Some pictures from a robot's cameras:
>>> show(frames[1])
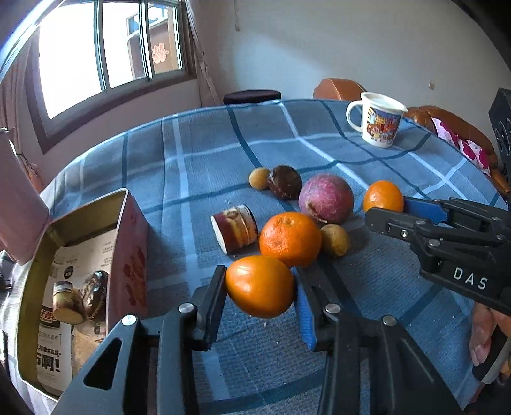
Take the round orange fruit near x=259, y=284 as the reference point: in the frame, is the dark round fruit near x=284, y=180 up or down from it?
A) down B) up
B) up
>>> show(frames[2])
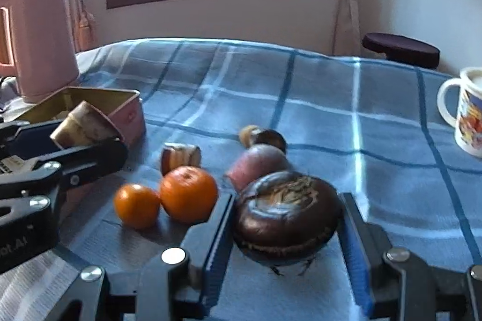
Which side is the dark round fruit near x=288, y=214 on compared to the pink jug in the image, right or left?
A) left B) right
B) right
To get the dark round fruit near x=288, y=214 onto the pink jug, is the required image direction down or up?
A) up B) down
A) up
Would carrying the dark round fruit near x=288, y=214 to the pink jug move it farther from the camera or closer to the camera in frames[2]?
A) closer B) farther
B) farther
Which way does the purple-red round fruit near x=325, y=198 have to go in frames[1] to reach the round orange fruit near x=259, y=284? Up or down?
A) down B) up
A) down
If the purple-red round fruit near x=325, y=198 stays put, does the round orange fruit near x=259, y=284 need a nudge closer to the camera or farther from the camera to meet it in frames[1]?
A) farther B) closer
A) farther
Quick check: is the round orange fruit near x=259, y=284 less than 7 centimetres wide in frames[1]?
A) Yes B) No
A) Yes
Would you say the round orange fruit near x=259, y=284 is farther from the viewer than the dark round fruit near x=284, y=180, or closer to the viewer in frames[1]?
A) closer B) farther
A) closer
